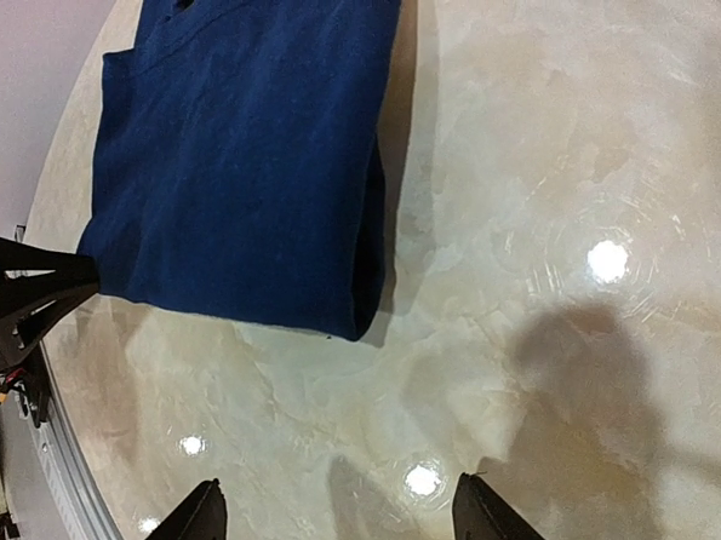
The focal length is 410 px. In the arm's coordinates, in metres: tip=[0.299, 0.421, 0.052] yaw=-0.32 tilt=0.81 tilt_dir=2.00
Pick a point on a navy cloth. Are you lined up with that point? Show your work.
Navy cloth: at (238, 205)
Going straight down, the gripper lands at: (413, 460)
Offset right in the image ≈ -0.054 m
Offset up in the image ≈ 0.091 m
Image right, in the arm's axes = (cos(yaw), sin(yaw)) = (cos(-0.32), sin(-0.32)) = (0.949, -0.315)
Image up, in the arm's axes = (-sin(yaw), cos(yaw)) = (0.315, 0.949)
Move = offset right · image right + offset up · image up = -0.054 · (0.949, -0.315) + 0.091 · (0.315, 0.949) = (-0.023, 0.103) m
Target = tip + move = (0.299, 0.421) + (-0.023, 0.103) = (0.276, 0.524) m
Distance to move = √((-0.023)² + 0.103²) = 0.106 m
Lined up (within 0.02 m)? 0.106 ≥ 0.02, so no
